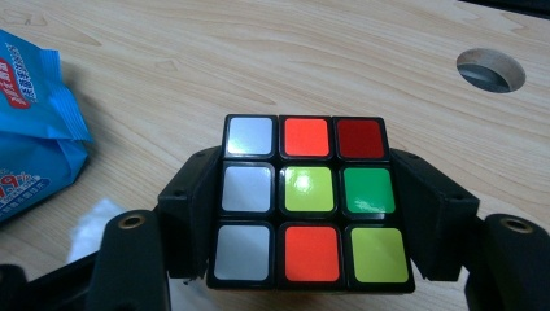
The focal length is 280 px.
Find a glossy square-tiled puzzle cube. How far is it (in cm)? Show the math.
Pixel: (308, 235)
Edge pixels: (220, 201), (399, 205)
Apparent size = sqrt((399 - 220)**2 + (205 - 201)**2) = 179 px
True size ~ 5.6 cm
Distance = focal length * true size / apparent size = 280 * 5.6 / 179 = 8.8 cm
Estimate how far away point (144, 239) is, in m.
0.060
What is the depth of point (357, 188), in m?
0.090
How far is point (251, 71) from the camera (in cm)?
23.1
